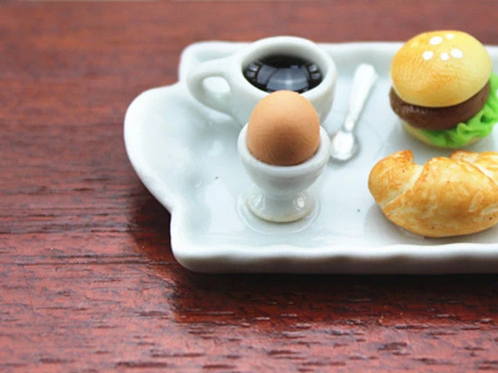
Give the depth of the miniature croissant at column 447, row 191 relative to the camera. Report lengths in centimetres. 11.9 centimetres
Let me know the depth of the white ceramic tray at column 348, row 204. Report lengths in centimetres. 12.6 centimetres
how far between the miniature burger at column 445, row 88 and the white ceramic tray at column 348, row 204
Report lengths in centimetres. 1.5 centimetres
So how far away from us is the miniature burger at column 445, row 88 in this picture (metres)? 0.129 metres
